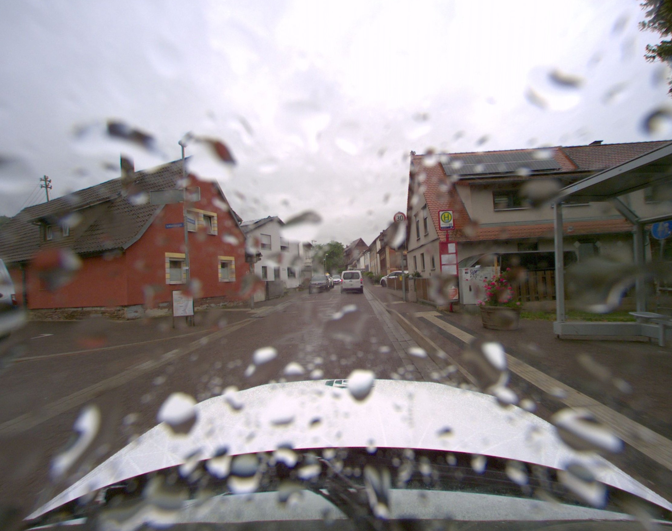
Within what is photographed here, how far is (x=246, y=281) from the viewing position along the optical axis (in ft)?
59.4

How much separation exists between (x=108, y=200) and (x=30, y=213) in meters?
12.2

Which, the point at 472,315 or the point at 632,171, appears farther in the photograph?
the point at 472,315

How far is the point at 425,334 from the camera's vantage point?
592 centimetres

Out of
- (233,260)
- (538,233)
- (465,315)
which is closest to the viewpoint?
(465,315)

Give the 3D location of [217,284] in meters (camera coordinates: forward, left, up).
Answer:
(15.98, 6.29, -1.04)

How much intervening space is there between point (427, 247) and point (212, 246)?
1155 centimetres

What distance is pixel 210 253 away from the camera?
614 inches

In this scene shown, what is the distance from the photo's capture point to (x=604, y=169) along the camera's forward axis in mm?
3919

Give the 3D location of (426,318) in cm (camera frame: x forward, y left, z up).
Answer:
(782, -245, -139)

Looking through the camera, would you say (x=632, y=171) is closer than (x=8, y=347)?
Yes

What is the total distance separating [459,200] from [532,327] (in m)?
9.86

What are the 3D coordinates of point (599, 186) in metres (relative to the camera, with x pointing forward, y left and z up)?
(4.70, -4.33, 1.27)

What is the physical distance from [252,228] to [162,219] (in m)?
14.1

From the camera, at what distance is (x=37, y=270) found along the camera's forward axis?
48.1ft

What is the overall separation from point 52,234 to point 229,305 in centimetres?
889

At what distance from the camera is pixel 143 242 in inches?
494

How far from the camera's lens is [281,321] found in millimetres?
10267

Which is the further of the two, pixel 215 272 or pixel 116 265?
pixel 215 272

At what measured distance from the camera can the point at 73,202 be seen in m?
19.1

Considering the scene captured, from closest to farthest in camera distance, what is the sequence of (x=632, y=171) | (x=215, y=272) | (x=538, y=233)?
(x=632, y=171), (x=538, y=233), (x=215, y=272)

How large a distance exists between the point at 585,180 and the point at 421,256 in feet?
44.1

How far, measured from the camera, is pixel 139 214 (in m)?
13.5
